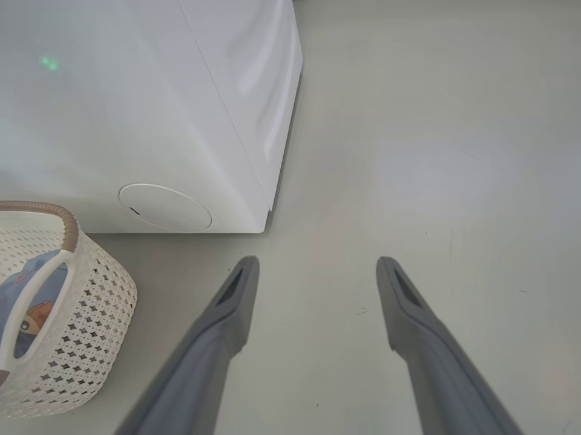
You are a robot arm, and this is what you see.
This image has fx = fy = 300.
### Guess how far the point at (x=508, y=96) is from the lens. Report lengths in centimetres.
The point at (x=508, y=96) sits about 46.4cm away.

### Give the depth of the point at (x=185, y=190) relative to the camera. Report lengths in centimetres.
Depth: 32.5cm.

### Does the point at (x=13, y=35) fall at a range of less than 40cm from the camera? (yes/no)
yes

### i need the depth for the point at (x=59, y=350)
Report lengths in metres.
Looks like 0.287m.

